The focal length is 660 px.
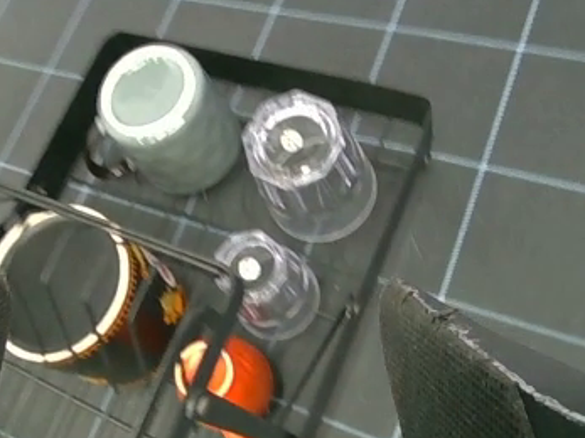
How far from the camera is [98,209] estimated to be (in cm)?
57.1

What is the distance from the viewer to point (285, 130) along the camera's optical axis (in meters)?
0.44

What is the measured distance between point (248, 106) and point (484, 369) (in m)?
0.50

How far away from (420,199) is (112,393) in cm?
28.4

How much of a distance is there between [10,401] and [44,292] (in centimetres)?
18.0

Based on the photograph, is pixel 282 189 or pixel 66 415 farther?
pixel 66 415

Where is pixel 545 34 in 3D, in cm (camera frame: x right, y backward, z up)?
(19.8, -54.9, 14.6)

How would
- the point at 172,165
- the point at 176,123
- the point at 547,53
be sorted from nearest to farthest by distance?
the point at 176,123
the point at 172,165
the point at 547,53

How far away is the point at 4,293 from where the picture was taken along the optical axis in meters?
0.14

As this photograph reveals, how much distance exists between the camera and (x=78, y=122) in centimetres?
55.7

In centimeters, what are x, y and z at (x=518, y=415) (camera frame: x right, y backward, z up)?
(2.9, -9.0, -2.5)

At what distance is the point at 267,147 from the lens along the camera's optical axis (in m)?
0.44

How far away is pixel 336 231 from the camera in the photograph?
0.49m

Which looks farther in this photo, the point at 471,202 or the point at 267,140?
the point at 471,202

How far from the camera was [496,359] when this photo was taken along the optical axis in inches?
3.99

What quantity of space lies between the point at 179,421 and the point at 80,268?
18.5cm

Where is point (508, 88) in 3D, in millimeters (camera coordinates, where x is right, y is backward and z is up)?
(166, -538, 102)

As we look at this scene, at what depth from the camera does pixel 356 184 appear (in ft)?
1.52

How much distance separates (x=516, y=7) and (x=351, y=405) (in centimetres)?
34.7

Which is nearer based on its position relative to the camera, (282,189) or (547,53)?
(282,189)

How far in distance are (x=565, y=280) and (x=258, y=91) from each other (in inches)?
11.13

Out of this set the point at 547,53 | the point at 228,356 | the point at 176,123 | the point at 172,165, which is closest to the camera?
the point at 228,356

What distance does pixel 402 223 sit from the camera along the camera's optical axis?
51.7cm
